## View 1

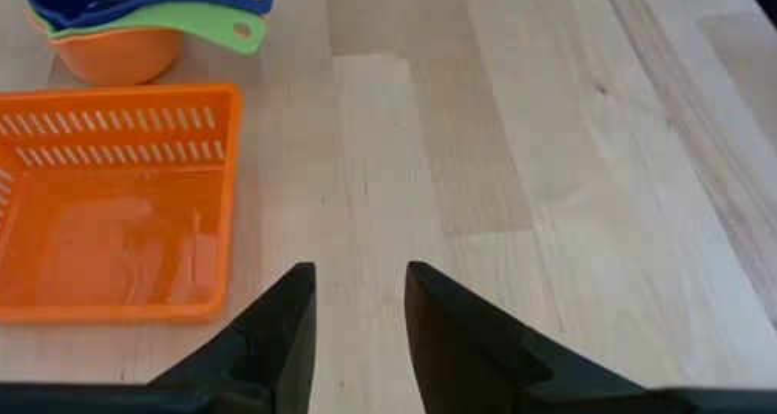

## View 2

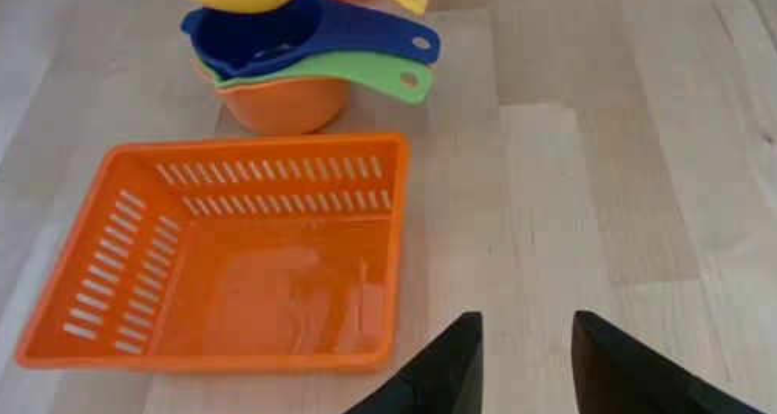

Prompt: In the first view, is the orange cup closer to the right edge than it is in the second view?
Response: no

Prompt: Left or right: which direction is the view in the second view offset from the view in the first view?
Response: left

